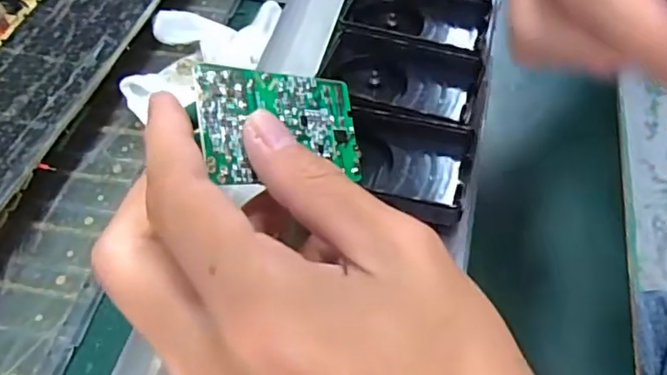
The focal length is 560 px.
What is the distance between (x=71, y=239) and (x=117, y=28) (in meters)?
0.124

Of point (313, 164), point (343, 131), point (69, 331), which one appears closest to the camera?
point (313, 164)

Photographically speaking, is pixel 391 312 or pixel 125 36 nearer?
pixel 391 312

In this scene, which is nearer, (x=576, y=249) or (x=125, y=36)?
(x=576, y=249)

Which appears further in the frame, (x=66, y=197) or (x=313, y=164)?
(x=66, y=197)

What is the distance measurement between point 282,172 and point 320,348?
0.195 ft

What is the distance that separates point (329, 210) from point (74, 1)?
0.265 metres

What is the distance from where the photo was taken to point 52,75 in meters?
0.300

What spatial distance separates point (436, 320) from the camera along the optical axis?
0.133 metres

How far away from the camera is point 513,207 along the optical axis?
29.1 centimetres

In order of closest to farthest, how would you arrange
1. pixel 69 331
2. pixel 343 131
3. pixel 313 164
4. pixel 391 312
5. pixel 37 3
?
1. pixel 391 312
2. pixel 313 164
3. pixel 343 131
4. pixel 69 331
5. pixel 37 3

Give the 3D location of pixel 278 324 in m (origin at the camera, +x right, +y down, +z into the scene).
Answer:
(-0.011, 0.028, 0.114)

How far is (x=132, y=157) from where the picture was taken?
12.18 inches

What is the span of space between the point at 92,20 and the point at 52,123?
0.261 ft

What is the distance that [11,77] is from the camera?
29.9cm

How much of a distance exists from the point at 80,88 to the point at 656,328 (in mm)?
398

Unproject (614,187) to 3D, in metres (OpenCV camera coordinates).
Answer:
(0.138, 0.000, 0.274)

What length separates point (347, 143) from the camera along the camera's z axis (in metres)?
0.202

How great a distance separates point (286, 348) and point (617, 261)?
0.214 m

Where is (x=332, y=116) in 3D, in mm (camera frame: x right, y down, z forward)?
(0, -25, 199)

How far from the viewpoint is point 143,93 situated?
31.5cm

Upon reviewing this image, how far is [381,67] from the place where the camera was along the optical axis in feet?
0.911

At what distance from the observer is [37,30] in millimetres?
321
